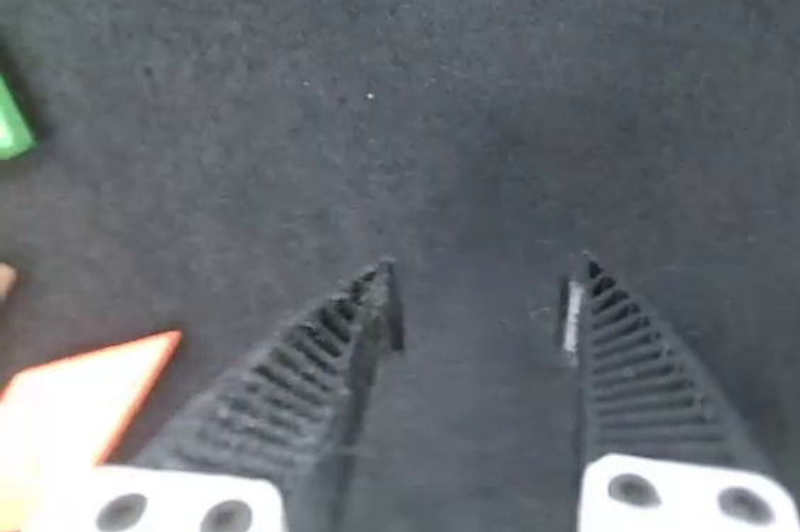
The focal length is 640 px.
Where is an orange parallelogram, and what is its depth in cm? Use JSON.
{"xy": [78, 412], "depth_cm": 14.7}
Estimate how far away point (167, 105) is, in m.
0.156
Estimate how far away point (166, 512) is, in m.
0.072
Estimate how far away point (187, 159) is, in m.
0.156
